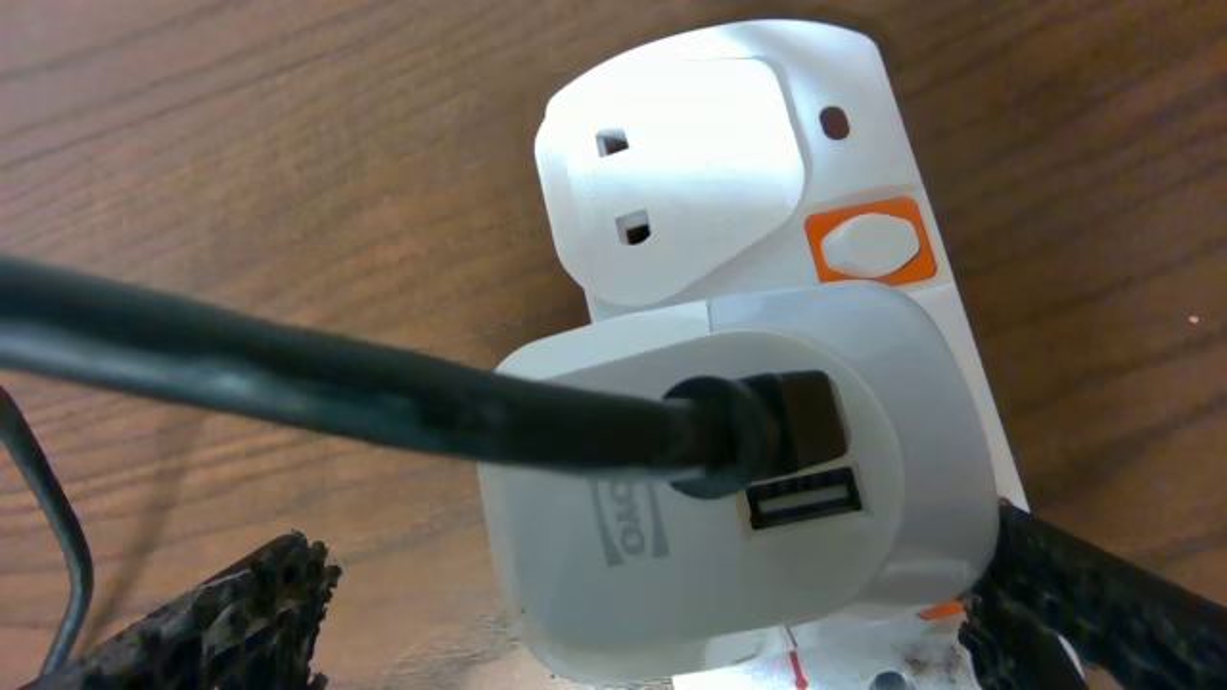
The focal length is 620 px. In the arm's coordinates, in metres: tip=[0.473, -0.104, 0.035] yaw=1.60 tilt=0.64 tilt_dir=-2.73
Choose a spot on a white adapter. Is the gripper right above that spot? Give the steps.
White adapter: at (731, 175)
Where the gripper would land: (606, 570)
Offset right in the picture ≈ 0.019 m
Offset up in the picture ≈ 0.066 m
Picture right, in the arm's axes = (cos(yaw), sin(yaw)) = (cos(1.60), sin(1.60)) = (-0.029, 1.000)
Picture up, in the arm's axes = (-sin(yaw), cos(yaw)) = (-1.000, -0.029)
Move = offset right × picture right + offset up × picture up = 0.019 × (-0.029, 1.000) + 0.066 × (-1.000, -0.029) = (-0.067, 0.017) m
New position = tip + move = (0.473, -0.104) + (-0.067, 0.017) = (0.406, -0.087) m
Length of the move = √((-0.067)² + 0.017²) = 0.069 m
Lined up (within 0.02 m)? 0.069 ≥ 0.02, so no
